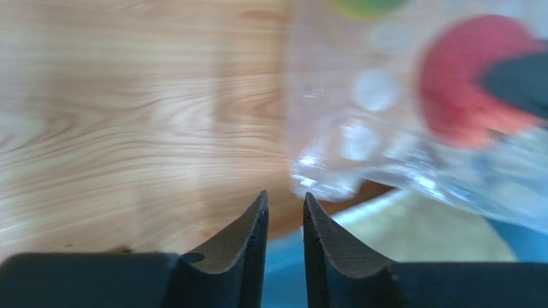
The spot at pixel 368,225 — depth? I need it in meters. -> about 0.271 m
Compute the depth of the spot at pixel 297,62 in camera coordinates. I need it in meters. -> about 0.257 m
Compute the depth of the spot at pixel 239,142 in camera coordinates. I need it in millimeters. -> about 245 mm
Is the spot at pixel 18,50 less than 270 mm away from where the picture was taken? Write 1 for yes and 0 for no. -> 1
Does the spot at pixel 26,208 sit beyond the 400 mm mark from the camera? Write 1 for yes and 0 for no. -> 0
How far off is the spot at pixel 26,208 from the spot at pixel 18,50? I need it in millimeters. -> about 86 mm
